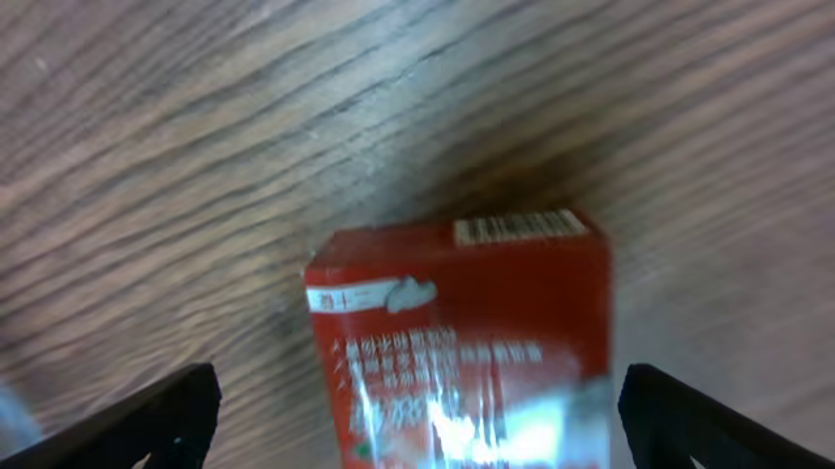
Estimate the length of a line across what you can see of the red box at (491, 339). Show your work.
Real size ~ 6.8 cm
Opposite edges: (318, 341), (609, 339)
Apparent size = sqrt((609 - 318)**2 + (341 - 339)**2) = 291 px
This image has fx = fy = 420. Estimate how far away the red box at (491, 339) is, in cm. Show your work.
Distance from the camera = focal length * real size / apparent size = 420 * 6.8 / 291 = 9.8 cm
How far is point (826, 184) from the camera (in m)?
0.111
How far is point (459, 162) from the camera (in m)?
0.117
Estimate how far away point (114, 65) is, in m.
0.118
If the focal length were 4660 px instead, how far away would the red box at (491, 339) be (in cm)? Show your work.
Distance from the camera = focal length * real size / apparent size = 4660 * 6.8 / 291 = 108.9 cm
